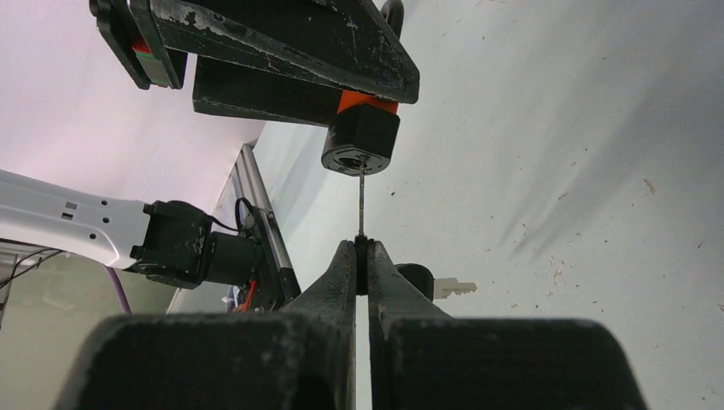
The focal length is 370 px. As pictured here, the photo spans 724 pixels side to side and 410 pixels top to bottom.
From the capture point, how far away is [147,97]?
61.3 cm

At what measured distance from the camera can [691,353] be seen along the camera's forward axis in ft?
0.442

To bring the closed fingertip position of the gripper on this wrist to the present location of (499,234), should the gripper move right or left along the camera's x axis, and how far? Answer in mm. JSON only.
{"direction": "right", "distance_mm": 78}

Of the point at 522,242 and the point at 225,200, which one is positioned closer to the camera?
the point at 522,242

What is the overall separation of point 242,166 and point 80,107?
263mm

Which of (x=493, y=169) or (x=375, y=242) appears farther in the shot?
(x=493, y=169)

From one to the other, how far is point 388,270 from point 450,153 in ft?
0.568

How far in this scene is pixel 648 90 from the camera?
16.9 cm

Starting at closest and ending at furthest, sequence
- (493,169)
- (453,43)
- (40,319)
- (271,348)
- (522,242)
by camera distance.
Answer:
(271,348) < (522,242) < (493,169) < (453,43) < (40,319)

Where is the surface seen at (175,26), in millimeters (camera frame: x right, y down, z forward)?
(-48, -46, 92)

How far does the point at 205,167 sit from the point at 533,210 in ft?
2.167

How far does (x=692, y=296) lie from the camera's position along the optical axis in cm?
13.8

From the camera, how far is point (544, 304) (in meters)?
0.182

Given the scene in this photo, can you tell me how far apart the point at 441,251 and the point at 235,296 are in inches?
15.10

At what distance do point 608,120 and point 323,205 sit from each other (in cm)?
27.3

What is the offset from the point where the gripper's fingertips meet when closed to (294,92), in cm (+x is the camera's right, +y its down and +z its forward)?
(-3.1, -6.7, 1.1)

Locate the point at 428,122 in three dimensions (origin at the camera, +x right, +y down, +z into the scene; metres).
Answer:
(0.050, -0.066, 0.290)

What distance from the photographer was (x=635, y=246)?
0.515 ft

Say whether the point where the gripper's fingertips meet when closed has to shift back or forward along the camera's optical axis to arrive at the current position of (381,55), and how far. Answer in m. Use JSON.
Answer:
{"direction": "back", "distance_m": 0.028}

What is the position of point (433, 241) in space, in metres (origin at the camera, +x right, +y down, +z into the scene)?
(0.047, 0.024, 0.253)

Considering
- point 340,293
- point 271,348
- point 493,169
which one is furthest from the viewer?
point 493,169

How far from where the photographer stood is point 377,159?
0.133m

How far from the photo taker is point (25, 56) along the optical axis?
0.527 m

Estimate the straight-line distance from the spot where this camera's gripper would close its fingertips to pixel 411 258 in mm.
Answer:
122

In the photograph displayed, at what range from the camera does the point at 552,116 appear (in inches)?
8.08

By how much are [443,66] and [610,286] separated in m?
0.205

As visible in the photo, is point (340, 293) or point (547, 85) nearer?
point (340, 293)
